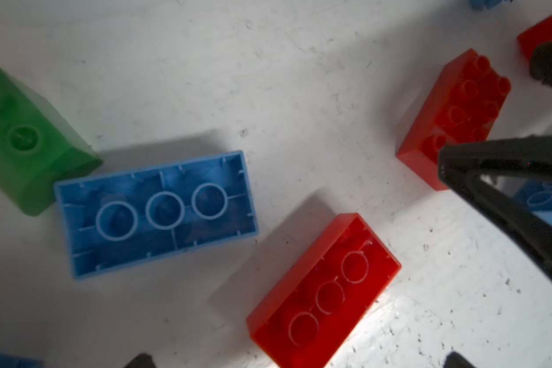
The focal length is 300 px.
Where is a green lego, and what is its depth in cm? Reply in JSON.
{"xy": [7, 128], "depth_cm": 9.1}
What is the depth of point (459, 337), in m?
0.17
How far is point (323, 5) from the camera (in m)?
0.15
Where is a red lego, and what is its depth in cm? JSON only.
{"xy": [302, 321], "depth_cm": 12.1}
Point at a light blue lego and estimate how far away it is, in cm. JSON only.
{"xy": [147, 214], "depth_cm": 10.6}
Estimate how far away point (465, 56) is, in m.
0.16
